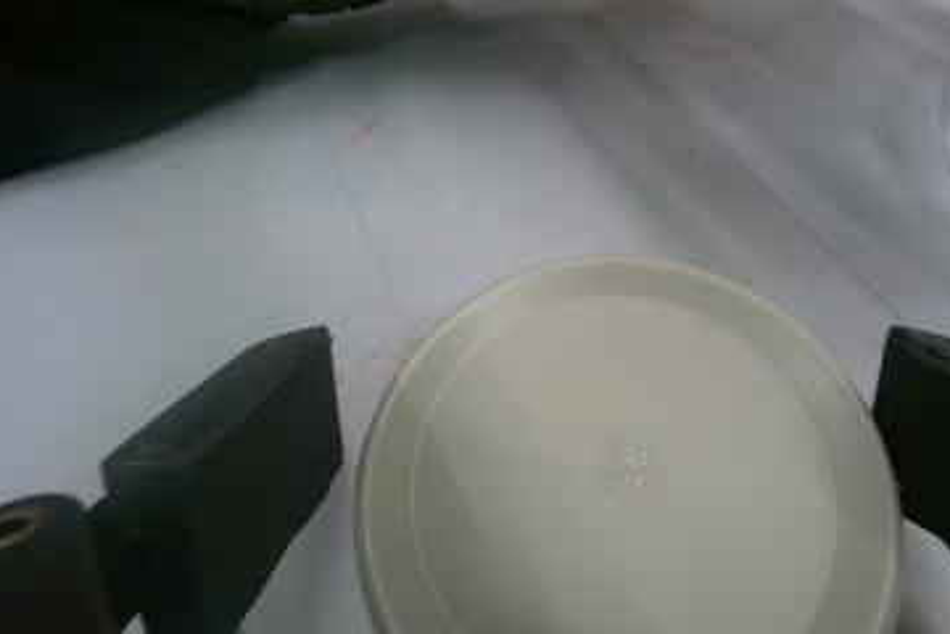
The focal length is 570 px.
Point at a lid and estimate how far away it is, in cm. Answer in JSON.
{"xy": [624, 476], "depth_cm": 8.7}
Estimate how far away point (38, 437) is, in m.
0.117
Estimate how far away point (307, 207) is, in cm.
14.6
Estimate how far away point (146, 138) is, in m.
0.164
